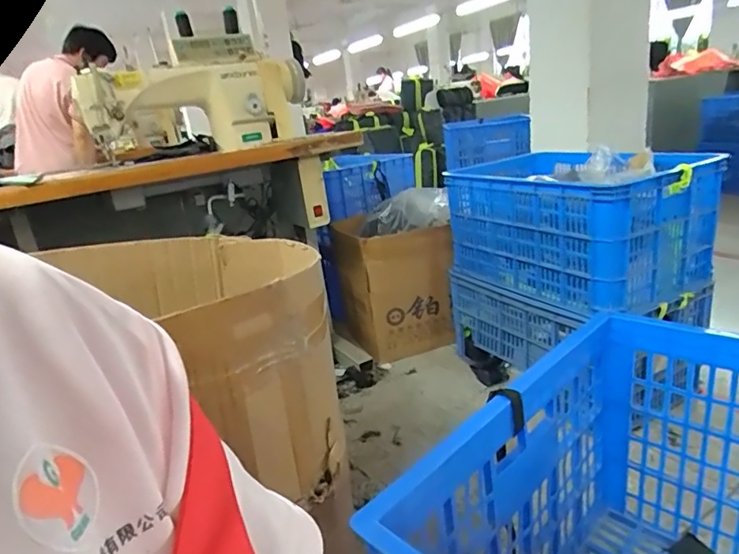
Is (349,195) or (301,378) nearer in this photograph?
(301,378)

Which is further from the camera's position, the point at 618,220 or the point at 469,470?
the point at 618,220

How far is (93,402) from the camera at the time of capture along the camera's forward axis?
0.190 meters

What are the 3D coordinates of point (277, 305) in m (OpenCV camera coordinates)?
(-0.101, 0.032, 0.552)

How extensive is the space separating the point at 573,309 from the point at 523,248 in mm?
197

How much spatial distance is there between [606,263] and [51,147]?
2.295 meters

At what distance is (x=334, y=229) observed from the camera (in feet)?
5.519

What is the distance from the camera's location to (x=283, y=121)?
4.544 ft

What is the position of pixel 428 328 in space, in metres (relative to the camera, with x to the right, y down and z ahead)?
(0.195, 0.172, 1.669)

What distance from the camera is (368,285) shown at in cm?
156.9

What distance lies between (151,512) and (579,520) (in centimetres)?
89.6

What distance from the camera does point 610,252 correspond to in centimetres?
104.9

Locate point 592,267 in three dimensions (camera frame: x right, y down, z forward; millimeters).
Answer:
(484, -21, 1091)

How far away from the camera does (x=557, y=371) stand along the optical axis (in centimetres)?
76.1

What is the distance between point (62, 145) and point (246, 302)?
85.92 inches

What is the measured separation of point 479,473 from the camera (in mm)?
650

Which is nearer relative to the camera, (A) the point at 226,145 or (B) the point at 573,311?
(B) the point at 573,311

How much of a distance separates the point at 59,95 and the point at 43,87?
126 mm

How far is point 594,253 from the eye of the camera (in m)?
1.074

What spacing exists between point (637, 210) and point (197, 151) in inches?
43.37

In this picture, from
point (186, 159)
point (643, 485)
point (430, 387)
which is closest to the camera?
point (643, 485)

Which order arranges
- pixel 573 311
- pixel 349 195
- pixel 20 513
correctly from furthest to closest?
pixel 349 195
pixel 573 311
pixel 20 513

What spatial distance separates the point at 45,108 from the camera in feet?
7.104
